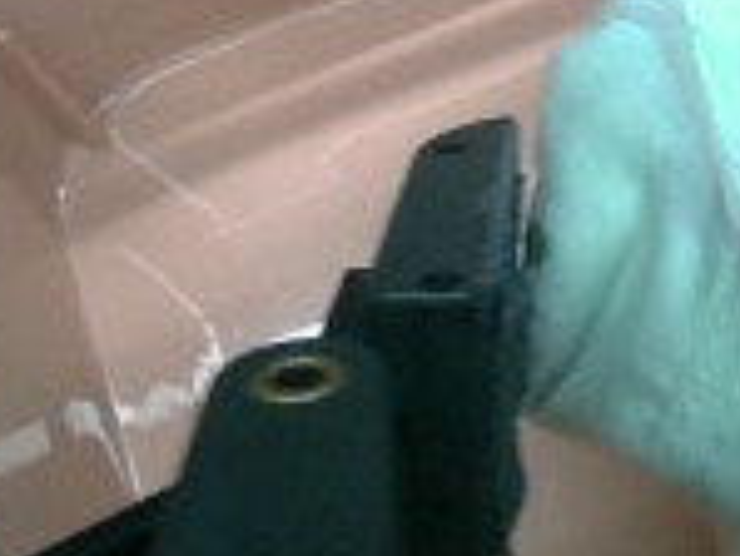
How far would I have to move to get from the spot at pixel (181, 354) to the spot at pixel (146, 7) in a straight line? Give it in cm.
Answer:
6.2 cm
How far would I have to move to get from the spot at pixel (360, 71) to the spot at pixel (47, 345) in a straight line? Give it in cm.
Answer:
7.4 cm
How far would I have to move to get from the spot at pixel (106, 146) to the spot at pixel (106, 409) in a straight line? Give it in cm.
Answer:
5.0 cm
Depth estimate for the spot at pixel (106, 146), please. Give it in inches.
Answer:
8.4 in
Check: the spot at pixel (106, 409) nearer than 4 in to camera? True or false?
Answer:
False
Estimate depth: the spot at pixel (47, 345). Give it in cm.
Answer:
18.8 cm
